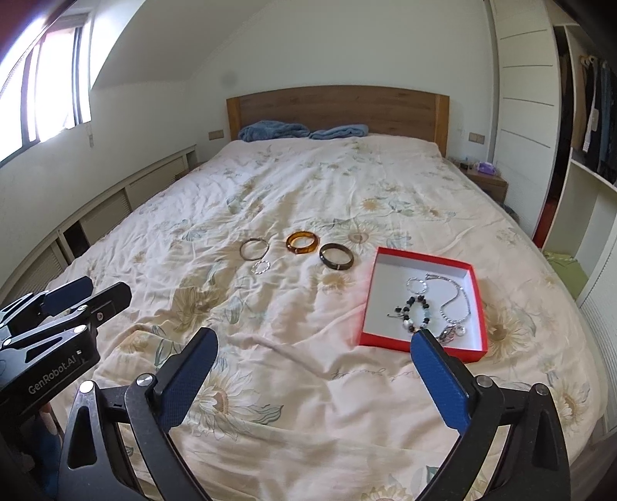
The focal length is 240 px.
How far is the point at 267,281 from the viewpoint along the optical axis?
46.3 centimetres

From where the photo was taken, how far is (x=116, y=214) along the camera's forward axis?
1211 mm

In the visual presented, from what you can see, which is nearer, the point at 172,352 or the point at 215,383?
the point at 215,383

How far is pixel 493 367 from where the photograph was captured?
0.27 meters

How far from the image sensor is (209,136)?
189.2cm

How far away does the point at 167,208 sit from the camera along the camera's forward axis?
2.770 ft

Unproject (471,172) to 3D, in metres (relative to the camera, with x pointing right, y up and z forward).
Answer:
(1.213, 0.696, 1.444)

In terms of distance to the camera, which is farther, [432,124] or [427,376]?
[432,124]

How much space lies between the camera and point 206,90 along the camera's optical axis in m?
1.59

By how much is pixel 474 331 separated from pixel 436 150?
1435 millimetres

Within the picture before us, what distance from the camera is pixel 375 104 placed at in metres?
1.51

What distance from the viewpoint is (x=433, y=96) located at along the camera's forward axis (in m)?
1.36

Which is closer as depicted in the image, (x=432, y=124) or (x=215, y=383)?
(x=215, y=383)

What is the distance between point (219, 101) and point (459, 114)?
209.9 cm

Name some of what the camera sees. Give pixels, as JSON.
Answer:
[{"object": "beaded bracelet", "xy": [413, 313]}, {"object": "dark bangle", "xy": [336, 257]}, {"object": "silver chain necklace", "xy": [456, 303]}, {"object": "thin metal bangle", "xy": [254, 248]}, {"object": "amber bangle", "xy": [302, 242]}, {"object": "small silver bracelet", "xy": [415, 285]}]

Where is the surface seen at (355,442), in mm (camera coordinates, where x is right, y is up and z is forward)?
(47, -205, 211)

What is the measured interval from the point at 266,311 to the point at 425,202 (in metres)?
0.62

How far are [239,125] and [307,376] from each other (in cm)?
208.4
